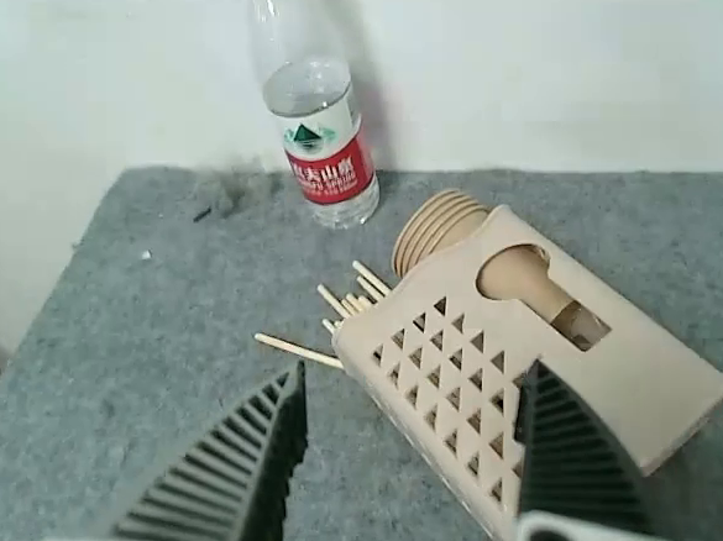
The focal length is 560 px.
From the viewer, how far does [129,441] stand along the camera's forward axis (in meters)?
0.376

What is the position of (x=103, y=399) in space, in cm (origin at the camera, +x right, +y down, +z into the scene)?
(-18.4, 9.2, 39.8)

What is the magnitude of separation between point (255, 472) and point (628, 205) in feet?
1.319

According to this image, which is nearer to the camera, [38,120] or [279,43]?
[279,43]

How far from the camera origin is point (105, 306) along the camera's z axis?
17.55 inches

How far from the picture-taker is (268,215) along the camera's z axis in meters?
0.479

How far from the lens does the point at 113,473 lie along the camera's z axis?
14.33 inches

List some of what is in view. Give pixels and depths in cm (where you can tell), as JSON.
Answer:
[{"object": "red label", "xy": [331, 174], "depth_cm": 42.2}, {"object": "beige perforated plastic basket", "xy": [464, 352]}]

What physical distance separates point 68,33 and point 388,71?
27.0 centimetres

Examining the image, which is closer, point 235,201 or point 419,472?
point 419,472

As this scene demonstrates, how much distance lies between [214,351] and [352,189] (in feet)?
0.533

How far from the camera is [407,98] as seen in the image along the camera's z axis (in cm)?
43.4

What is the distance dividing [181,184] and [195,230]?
60 millimetres

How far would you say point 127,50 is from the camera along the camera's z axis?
461mm

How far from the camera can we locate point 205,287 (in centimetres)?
44.6

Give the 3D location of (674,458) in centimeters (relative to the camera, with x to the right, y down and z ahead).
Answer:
(17.9, 10.8, 32.7)

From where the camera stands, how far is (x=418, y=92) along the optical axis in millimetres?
427
